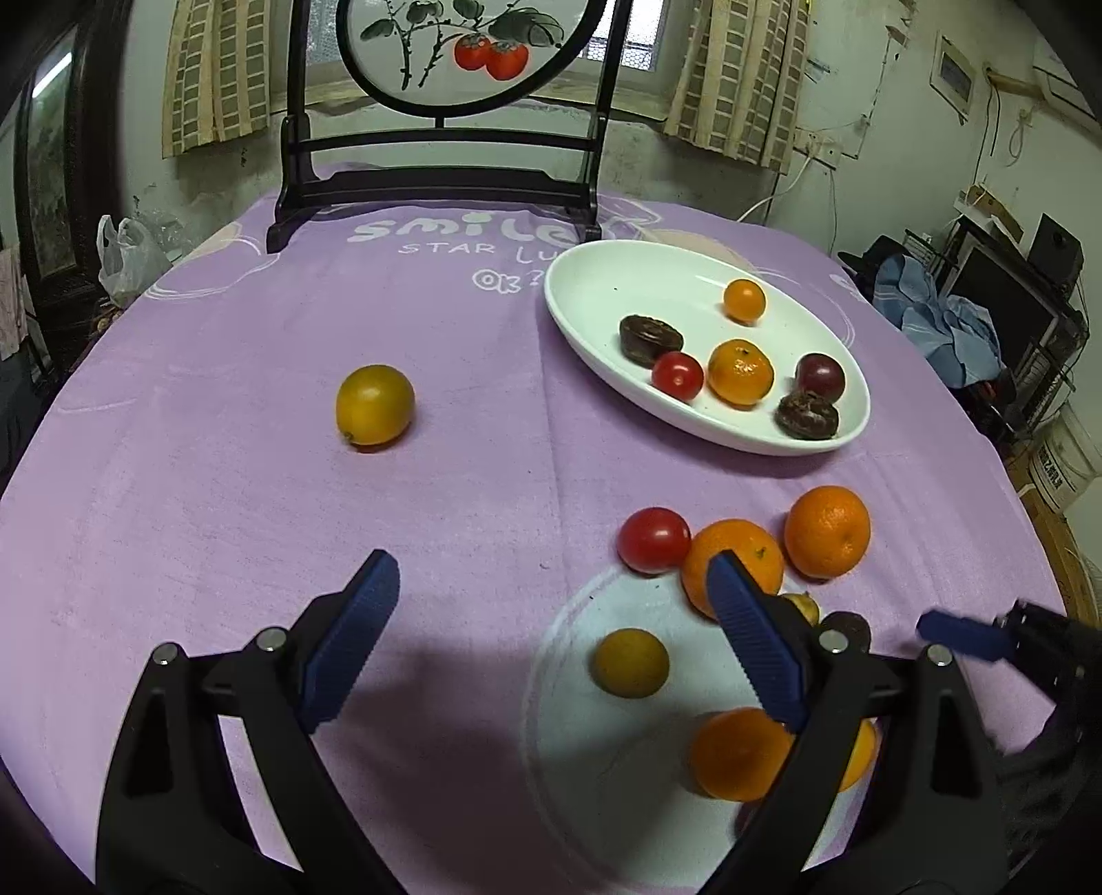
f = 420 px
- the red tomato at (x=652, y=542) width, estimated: 3.0 centimetres
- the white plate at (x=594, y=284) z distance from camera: 32.0 centimetres
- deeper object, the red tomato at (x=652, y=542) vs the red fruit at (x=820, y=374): the red fruit
